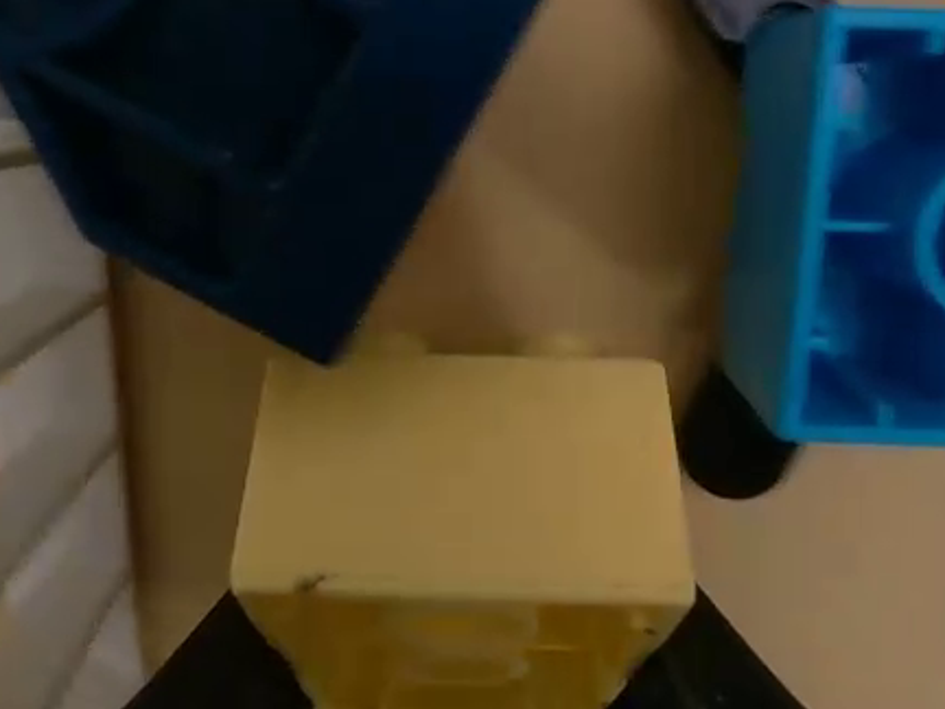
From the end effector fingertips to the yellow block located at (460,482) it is 3 cm.
